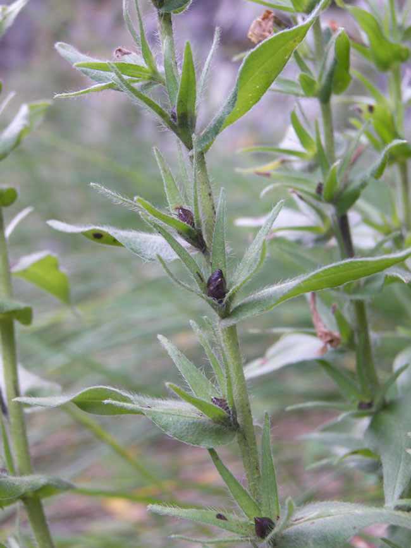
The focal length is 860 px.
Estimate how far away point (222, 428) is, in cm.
9.6
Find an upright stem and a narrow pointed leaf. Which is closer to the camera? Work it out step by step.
Upright stem: at (348, 244), depth ≈ 12.1 cm
Narrow pointed leaf: at (122, 239), depth ≈ 9.8 cm
Compare the depths: 9.8 < 12.1
Answer: narrow pointed leaf
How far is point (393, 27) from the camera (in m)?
0.134
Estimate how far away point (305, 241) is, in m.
0.129
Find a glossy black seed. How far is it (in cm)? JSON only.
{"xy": [217, 286], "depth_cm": 9.4}
